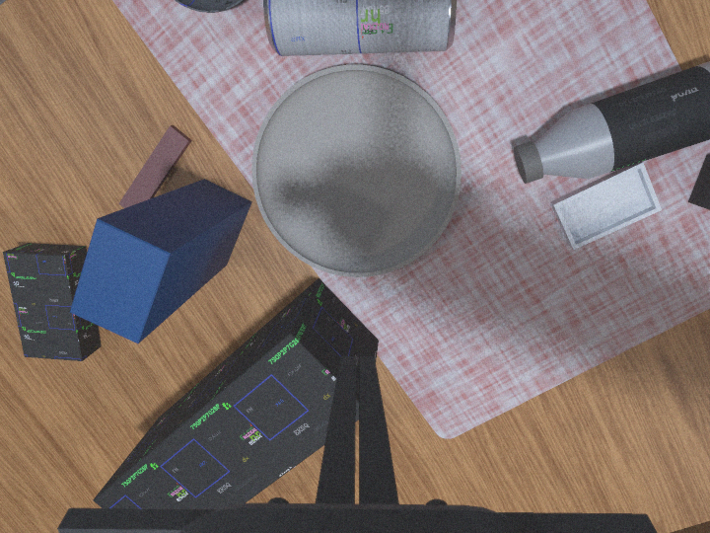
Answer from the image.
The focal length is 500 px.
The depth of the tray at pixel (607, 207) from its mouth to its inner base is 0.008m.
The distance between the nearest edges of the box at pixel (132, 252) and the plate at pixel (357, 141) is 0.009m.
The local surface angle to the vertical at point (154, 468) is 90°.
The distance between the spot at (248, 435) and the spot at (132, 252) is 0.170m.
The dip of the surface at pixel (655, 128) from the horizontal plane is 3°.
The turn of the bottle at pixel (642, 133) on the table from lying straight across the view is 20°.
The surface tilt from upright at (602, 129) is 69°.
